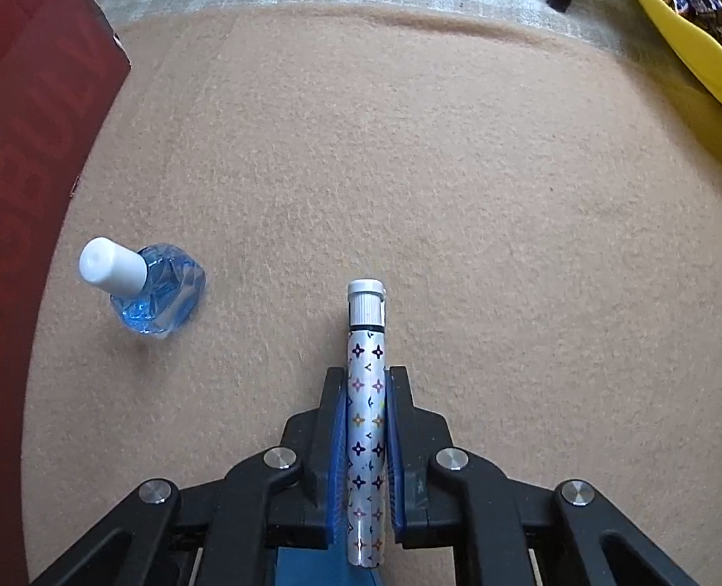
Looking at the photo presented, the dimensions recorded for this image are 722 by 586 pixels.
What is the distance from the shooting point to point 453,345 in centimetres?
13.1

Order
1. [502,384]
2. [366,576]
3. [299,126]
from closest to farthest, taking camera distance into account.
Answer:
1. [366,576]
2. [502,384]
3. [299,126]

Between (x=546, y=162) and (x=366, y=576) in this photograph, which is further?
(x=546, y=162)

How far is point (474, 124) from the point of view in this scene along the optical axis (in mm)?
150

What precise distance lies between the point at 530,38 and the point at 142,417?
24.1cm

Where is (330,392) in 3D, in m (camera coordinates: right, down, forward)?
(-0.008, 0.026, 0.104)

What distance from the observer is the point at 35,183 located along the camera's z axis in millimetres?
128

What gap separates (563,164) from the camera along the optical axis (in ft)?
0.47

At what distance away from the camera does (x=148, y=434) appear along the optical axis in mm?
129

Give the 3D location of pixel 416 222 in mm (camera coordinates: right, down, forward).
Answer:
(20, -25, 141)

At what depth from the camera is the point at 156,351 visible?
0.14 m

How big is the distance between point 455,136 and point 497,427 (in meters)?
0.11

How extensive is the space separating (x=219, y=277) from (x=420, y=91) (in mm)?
110

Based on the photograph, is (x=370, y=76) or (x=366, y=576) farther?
(x=370, y=76)

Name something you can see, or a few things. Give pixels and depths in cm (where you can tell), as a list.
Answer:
- small blue glass bottle [152, 289]
- silver patterned tube [367, 410]: 10.4 cm
- yellow dish [693, 35]

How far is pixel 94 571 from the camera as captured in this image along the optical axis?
0.05 meters

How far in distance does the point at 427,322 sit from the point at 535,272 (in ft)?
0.14

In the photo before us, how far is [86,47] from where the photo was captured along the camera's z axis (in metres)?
0.13
